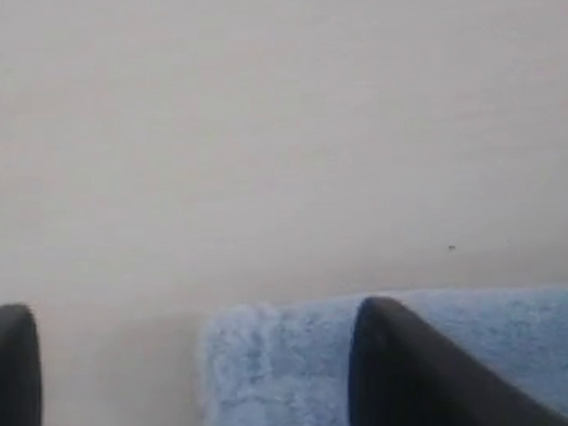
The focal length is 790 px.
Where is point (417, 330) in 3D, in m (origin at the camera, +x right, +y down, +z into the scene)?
(0.017, 0.015, 0.109)

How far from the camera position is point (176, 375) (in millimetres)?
196

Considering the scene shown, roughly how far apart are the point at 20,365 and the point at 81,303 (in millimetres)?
99

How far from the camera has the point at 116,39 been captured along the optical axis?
224 mm

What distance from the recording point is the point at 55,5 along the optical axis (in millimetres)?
227

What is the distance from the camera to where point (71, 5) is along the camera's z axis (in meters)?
0.23

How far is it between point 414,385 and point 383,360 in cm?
1.1

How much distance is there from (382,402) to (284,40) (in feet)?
0.45

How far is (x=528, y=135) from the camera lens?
21.8cm

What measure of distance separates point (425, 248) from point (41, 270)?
10.0cm

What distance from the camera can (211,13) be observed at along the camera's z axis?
0.746ft

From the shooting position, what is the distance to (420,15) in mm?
230

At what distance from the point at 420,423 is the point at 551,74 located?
15.2 centimetres

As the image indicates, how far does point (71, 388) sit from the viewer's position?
195 millimetres

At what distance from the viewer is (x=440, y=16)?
0.23m

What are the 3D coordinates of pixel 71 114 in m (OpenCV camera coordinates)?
(-0.059, -0.027, 0.216)

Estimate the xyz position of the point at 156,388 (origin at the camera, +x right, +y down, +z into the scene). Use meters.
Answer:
(-0.031, 0.043, 0.195)

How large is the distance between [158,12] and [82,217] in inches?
2.59
